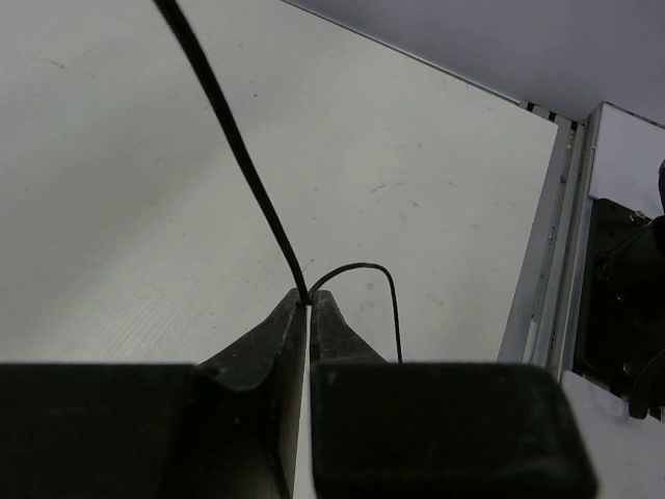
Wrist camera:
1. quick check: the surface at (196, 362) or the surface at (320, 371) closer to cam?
The surface at (320, 371).
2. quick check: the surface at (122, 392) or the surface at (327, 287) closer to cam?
The surface at (122, 392).
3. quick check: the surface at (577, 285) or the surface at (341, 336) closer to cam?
The surface at (341, 336).
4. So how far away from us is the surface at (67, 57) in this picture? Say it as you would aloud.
Forty centimetres.
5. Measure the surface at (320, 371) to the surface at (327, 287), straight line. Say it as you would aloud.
Twenty-seven centimetres.
